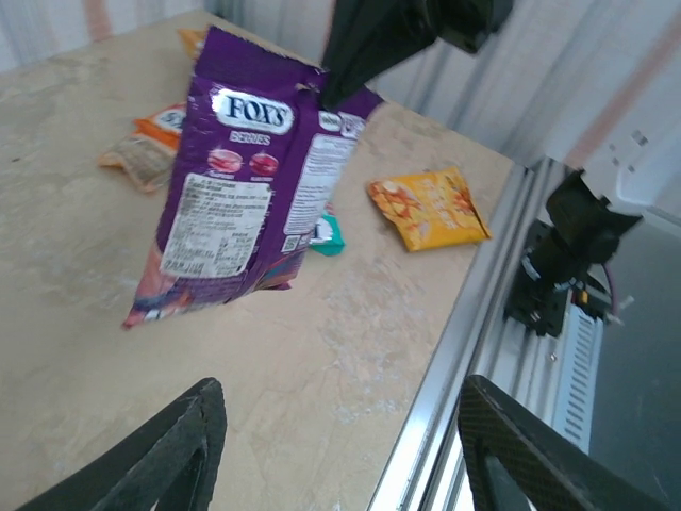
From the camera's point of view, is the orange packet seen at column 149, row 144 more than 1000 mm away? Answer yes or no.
No.
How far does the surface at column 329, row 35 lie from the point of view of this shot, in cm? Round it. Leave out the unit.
21
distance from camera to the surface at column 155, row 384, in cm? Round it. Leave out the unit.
36
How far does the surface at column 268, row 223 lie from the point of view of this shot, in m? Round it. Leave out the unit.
0.24
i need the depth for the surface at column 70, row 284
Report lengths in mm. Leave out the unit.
406
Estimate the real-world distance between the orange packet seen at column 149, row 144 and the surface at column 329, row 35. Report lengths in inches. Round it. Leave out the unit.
15
